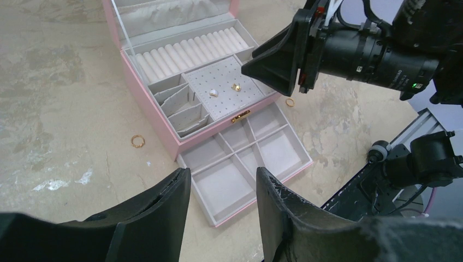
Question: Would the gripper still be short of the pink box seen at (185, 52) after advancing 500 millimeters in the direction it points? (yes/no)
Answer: No

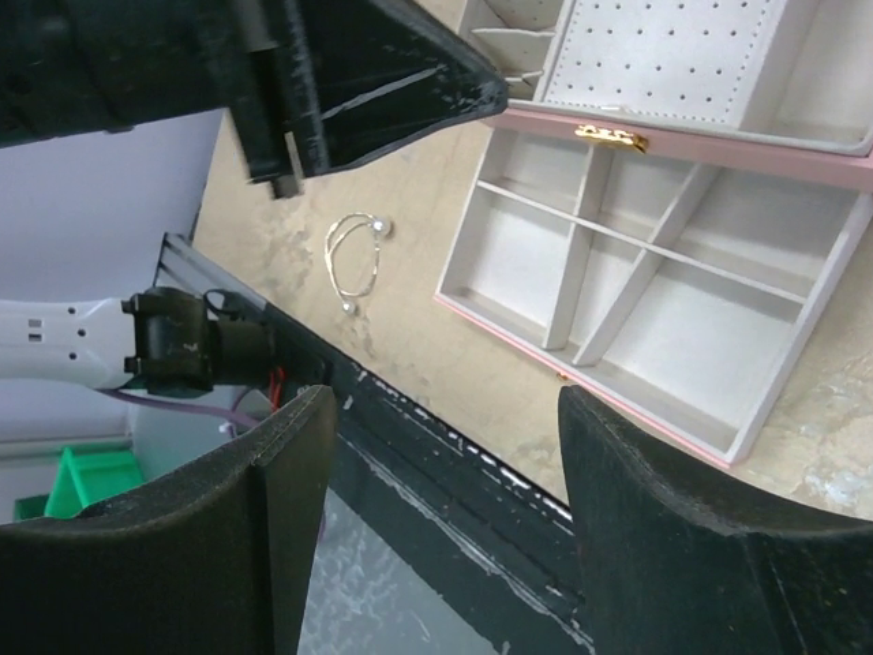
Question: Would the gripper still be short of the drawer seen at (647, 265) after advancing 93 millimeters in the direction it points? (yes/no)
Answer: Yes

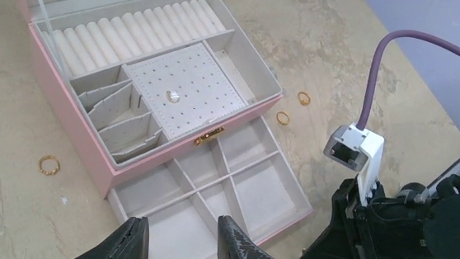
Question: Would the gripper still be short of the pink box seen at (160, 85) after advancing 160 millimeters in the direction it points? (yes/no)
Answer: Yes

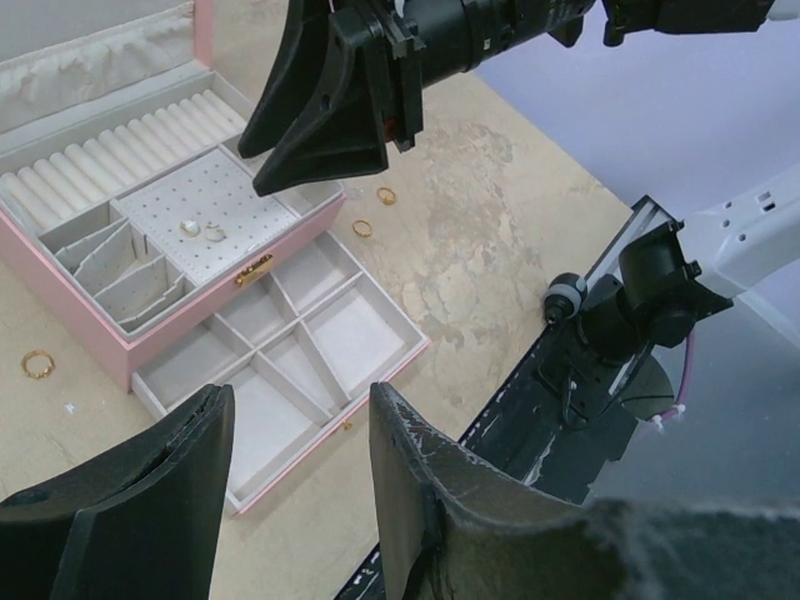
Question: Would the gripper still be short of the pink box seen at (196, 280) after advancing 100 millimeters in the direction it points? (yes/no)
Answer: Yes

